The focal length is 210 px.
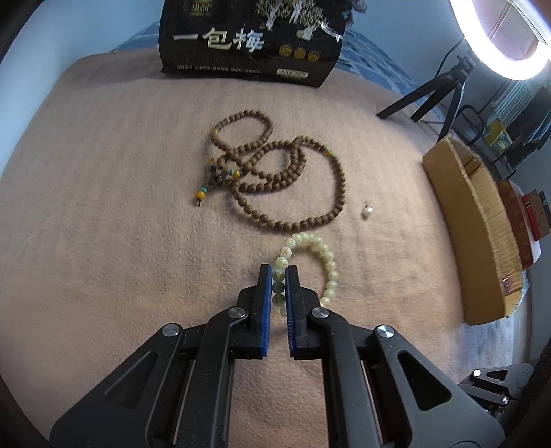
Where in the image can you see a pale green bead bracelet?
[318,261]

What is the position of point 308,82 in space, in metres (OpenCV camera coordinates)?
(0.046, -0.195, 0.260)

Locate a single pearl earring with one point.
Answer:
(366,211)

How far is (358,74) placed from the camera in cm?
39.4

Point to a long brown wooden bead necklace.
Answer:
(285, 172)

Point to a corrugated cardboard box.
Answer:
[482,224]

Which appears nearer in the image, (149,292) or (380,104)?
(149,292)

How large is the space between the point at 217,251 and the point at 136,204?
7.3 cm

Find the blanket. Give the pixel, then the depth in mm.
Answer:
(103, 206), 124 mm

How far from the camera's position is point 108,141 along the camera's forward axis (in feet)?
0.482

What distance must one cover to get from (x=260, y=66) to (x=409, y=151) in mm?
244

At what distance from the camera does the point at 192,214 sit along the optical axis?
0.468ft

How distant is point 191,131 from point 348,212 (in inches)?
6.33

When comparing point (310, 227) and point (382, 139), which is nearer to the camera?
point (310, 227)

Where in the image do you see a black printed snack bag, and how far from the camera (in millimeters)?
(248,41), 189 millimeters

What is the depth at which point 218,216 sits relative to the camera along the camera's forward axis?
5.79 inches

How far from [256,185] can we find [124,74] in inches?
10.83

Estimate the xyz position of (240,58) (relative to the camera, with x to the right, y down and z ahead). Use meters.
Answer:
(-0.045, -0.196, 0.206)

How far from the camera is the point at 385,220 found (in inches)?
7.36

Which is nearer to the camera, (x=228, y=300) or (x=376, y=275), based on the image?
(x=228, y=300)

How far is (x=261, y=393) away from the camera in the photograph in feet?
0.332

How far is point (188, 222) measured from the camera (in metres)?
0.140

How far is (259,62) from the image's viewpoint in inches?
8.50
